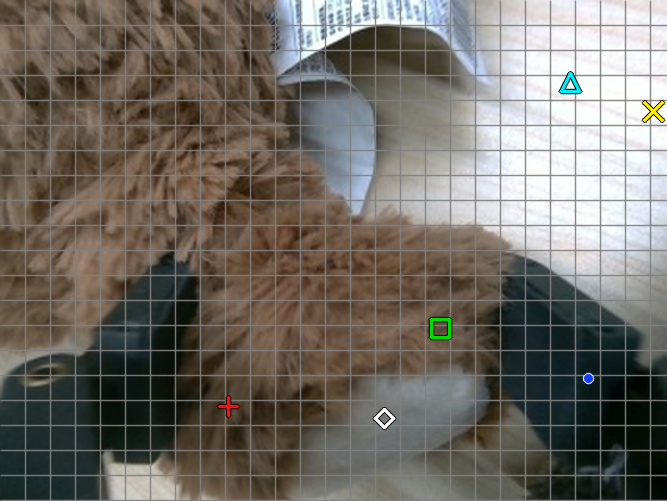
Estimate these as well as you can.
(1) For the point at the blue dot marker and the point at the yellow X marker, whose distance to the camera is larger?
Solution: The point at the yellow X marker
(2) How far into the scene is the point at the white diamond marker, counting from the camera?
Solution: Approx. 82 mm
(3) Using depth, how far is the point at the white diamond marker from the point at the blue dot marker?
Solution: Approx. 33 mm
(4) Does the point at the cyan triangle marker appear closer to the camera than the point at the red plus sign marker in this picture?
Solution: Nope
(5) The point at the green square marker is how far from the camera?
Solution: Approx. 85 mm
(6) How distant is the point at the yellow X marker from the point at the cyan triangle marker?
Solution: Approx. 23 mm
